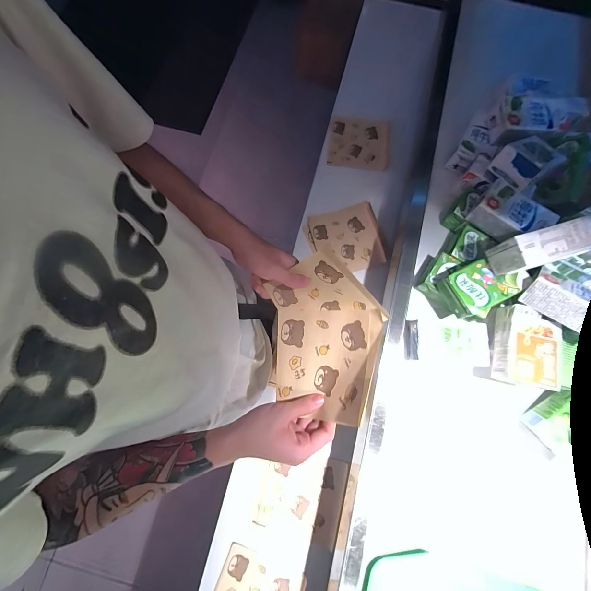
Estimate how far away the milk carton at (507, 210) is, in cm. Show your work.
Edge pixels: (490, 186), (553, 225)
Real span ≈ 11.9 cm
Span in pixels = √((553 − 490)² + (225 − 186)²) = 74 px
Focal length ≈ 280 px
Depth = focal length × real span ÷ span in pixels = 280 × 11.9 ÷ 74 = 45.0 cm
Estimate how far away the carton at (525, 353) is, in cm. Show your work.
Edge pixels: (524, 305), (524, 385)
Real span ≈ 11.3 cm
Span in pixels = 385 − 305 = 80 px
Depth = focal length × real span ÷ span in pixels = 280 × 11.3 ÷ 80 = 39.5 cm
